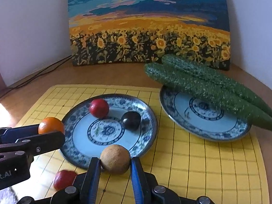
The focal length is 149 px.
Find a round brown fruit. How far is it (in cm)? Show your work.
Location: (115, 159)
Edges: (100, 157), (130, 161)
Size in the image = √((130 − 100)² + (161 − 157)²) = 30 px
True size ≈ 2.4 cm
Depth = focal length × true size ÷ size in the image = 149 × 2.4 ÷ 30 = 11.9 cm
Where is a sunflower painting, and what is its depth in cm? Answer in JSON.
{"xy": [147, 16], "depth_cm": 32.5}
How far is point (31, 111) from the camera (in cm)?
29.7
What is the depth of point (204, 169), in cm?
15.7
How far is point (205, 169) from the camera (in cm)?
15.7
